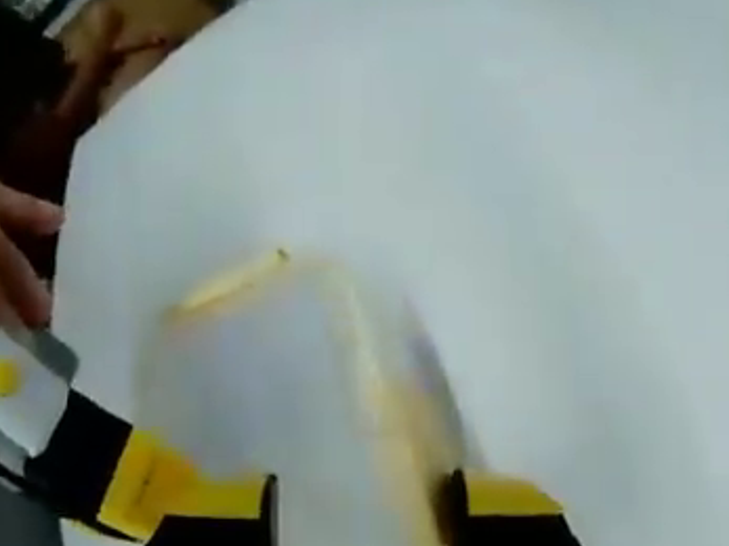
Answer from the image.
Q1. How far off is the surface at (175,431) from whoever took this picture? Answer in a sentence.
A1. It's 23.7 cm away.

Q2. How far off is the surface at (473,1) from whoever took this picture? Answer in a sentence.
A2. It's 27.2 cm away.

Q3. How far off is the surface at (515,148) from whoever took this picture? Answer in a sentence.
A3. It's 21.5 cm away.

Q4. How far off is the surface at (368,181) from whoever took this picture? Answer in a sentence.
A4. It's 24.5 cm away.

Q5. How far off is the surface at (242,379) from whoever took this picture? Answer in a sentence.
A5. It's 23.1 cm away.

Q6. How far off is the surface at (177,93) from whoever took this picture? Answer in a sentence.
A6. It's 38.8 cm away.

